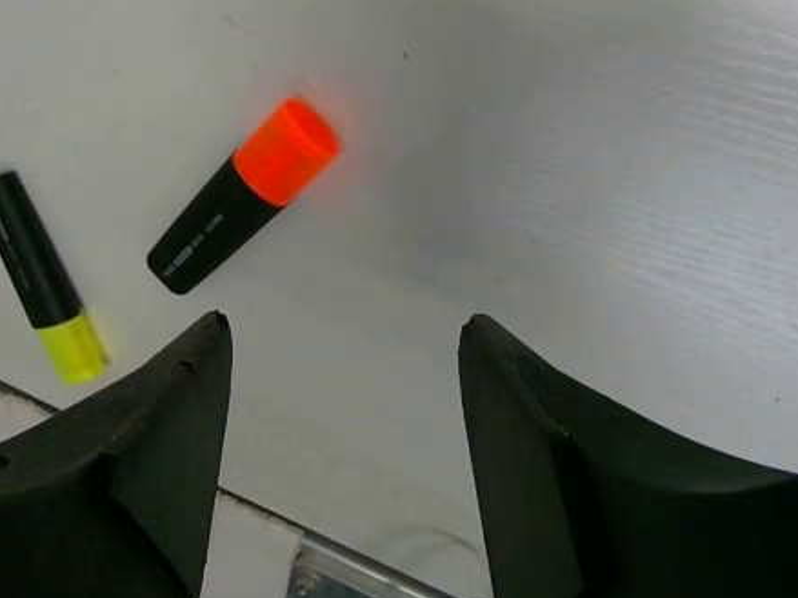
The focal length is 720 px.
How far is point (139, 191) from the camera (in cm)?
29.8
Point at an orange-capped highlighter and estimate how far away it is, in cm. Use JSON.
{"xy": [295, 146], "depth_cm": 24.4}
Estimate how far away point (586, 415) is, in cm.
9.1
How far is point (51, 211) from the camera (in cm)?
32.1
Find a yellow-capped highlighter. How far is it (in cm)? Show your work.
Position in the image: (51, 304)
Opposite edges: (16, 290), (62, 267)
Size in the image = sqrt((62 - 16)^2 + (290 - 267)^2) = 51 px
Actual size: about 2.3 cm
Distance from the camera = focal length * actual size / size in the image = 720 * 2.3 / 51 = 32.5 cm
